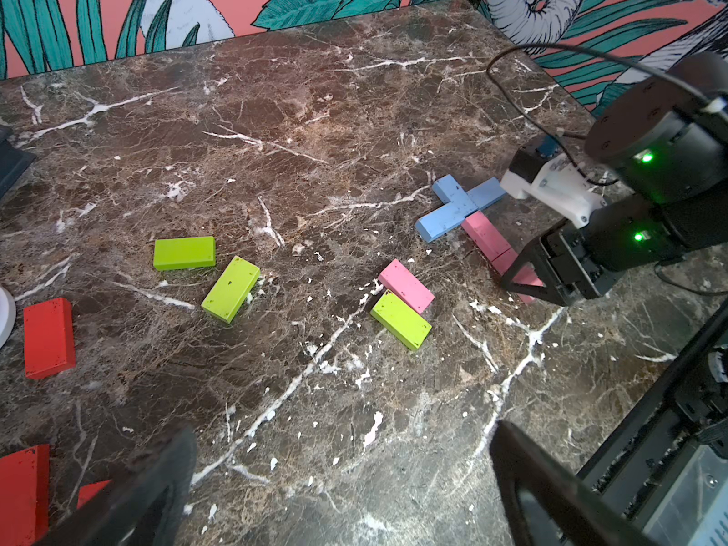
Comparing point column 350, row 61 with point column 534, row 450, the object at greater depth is point column 350, row 61.
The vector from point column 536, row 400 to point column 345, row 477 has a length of 21.7 cm.
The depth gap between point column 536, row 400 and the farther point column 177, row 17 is 9.4 cm.
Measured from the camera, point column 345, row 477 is 27.5 cm away.
